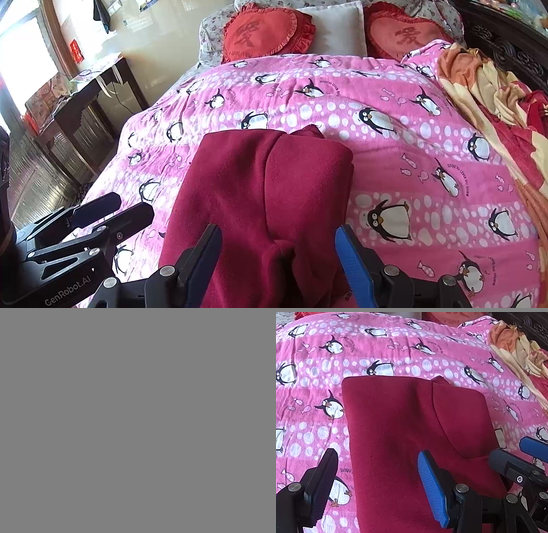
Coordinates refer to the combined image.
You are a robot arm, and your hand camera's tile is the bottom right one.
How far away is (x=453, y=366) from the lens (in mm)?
336

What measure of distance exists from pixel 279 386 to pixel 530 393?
1.977ft

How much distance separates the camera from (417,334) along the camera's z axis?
36.8cm

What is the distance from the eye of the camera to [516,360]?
503 mm

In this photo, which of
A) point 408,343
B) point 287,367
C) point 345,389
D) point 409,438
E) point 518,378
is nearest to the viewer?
point 409,438

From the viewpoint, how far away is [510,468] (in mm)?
121

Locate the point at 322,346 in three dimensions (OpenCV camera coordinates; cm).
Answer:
(-17.6, -15.3, 30.5)

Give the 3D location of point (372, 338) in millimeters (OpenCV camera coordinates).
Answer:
(-77, -175, 335)

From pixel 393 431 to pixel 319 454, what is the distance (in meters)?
0.12

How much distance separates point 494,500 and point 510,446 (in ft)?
0.92

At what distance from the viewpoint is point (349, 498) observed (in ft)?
0.66

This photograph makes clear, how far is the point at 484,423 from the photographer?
23.3 cm

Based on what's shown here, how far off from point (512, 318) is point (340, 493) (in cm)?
141.5

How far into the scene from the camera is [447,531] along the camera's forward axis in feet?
0.49

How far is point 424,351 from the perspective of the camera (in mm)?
350

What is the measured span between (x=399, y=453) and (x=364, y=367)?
194 mm

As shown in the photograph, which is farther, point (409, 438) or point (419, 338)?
point (419, 338)

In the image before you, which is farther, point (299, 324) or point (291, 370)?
point (299, 324)

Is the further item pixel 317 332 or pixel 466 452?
pixel 317 332

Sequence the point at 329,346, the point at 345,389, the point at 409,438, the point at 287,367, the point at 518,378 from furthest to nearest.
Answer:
1. the point at 518,378
2. the point at 329,346
3. the point at 287,367
4. the point at 345,389
5. the point at 409,438

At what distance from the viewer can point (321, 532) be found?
0.17 meters

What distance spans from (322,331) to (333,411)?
0.20 meters

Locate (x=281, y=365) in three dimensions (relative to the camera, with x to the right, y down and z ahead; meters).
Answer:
(-0.252, -0.111, 0.269)
